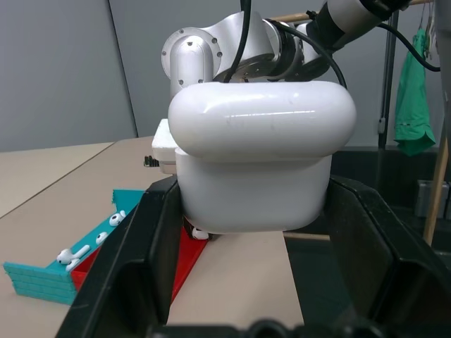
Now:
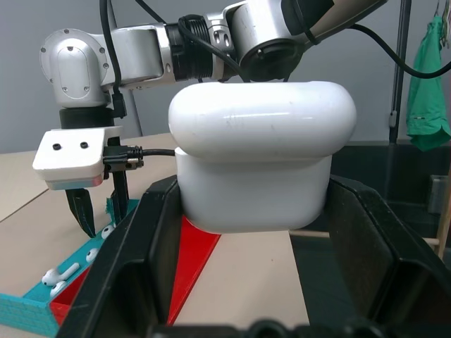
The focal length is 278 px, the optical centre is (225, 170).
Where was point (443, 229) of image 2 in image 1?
[429, 231]
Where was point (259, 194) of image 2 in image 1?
moved
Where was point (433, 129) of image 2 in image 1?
[417, 134]
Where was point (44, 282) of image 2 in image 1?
[59, 260]
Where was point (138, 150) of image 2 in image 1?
moved
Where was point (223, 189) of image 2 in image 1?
moved
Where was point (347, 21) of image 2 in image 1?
moved
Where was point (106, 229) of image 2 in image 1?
[113, 217]
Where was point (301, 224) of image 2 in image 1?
on the gripper
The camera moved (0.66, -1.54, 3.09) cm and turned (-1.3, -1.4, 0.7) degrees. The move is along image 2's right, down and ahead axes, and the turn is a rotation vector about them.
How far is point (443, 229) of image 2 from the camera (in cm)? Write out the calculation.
Match in image 1: (429, 231)
Lens distortion: too large to triangulate
Depth ≈ 100.8 cm
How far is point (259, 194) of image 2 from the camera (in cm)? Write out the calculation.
Match in image 1: it moved, so can't triangulate
Depth ≈ 8.6 cm
